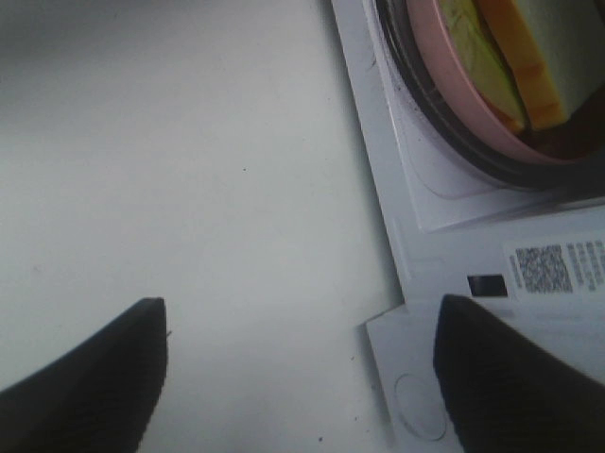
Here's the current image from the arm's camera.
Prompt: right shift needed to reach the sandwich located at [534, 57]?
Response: Yes

